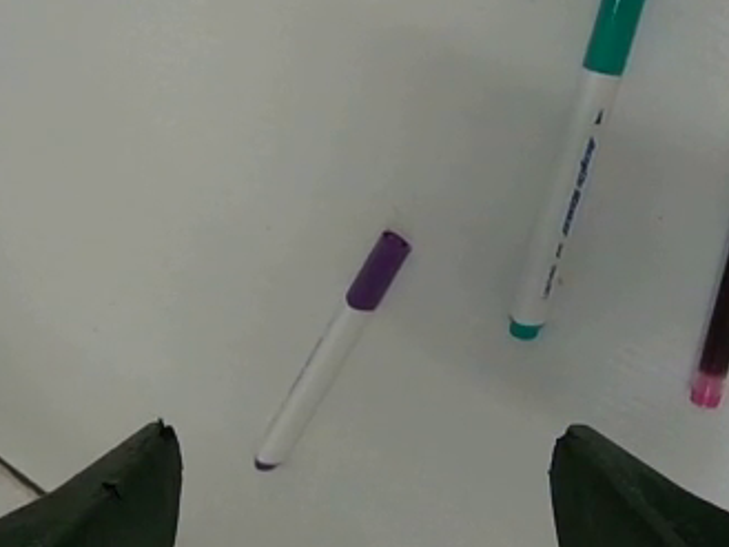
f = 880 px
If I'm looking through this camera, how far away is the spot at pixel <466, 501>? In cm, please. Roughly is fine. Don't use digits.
thirty-three centimetres
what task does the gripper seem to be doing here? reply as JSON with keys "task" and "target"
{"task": "picking up a marker", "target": "purple-capped marker"}
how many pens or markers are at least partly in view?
three
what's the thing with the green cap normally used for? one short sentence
It's normally used for writing or drawing.
